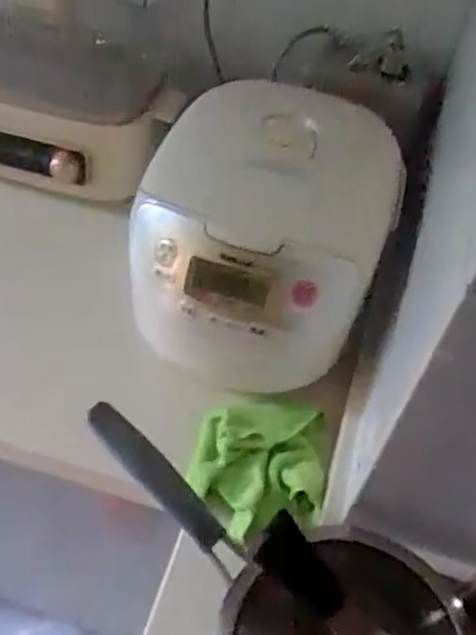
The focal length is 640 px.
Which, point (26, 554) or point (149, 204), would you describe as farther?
point (26, 554)

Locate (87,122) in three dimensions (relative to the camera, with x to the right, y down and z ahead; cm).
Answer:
(-18.4, -23.8, 79.1)

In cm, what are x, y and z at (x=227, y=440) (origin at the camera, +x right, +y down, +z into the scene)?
(-1.0, 12.3, 64.3)

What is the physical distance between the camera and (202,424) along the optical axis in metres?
0.65

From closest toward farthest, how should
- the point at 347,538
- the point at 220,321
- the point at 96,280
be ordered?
1. the point at 347,538
2. the point at 220,321
3. the point at 96,280

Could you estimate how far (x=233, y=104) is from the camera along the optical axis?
0.71m

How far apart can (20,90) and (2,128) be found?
0.213 feet

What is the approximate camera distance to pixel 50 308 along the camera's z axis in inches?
37.82

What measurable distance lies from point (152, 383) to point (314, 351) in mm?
184

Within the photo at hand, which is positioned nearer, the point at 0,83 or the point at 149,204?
the point at 149,204

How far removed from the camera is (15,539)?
1.23m

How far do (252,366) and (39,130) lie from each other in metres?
0.43

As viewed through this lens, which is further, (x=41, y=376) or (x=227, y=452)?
(x=41, y=376)

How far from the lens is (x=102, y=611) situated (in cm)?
128.7

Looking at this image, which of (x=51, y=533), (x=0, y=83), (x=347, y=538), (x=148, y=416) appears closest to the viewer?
(x=347, y=538)

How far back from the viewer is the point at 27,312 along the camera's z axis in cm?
98.5

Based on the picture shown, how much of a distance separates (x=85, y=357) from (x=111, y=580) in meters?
0.58

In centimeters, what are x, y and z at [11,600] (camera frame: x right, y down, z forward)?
(-43.7, 54.6, 125.6)

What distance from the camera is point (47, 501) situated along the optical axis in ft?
3.96

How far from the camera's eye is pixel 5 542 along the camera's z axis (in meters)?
1.23

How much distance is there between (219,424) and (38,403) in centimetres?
47.3

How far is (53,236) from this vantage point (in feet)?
3.06

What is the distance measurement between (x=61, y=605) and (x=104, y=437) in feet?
2.96
